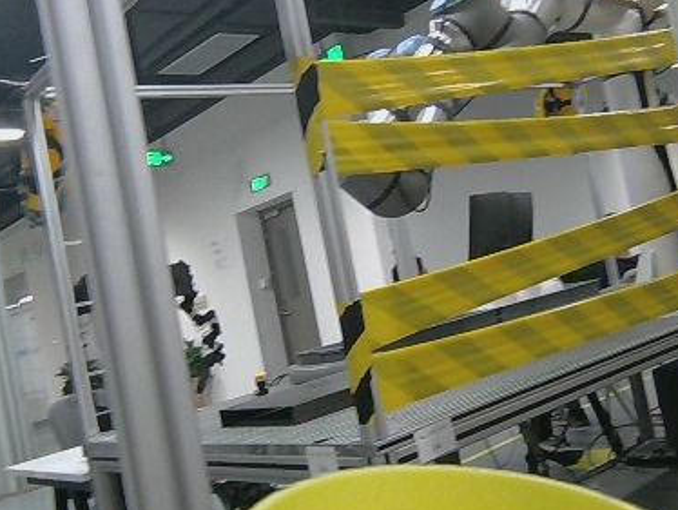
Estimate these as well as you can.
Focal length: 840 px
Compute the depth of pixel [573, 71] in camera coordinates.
1.69 m.

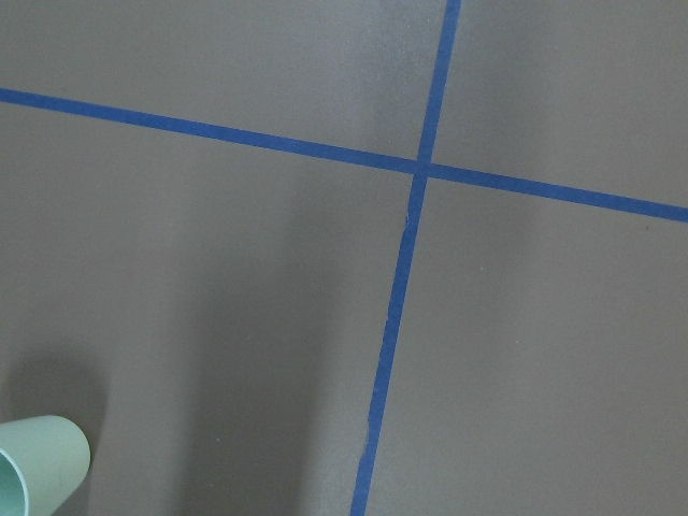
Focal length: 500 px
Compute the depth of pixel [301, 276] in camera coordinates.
0.35 m.

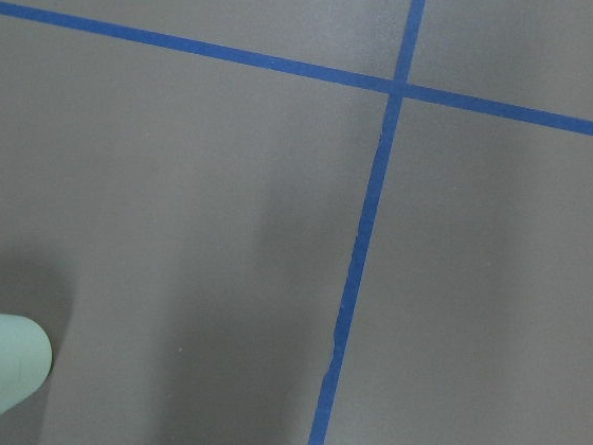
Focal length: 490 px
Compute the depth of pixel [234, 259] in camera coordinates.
0.35 m.

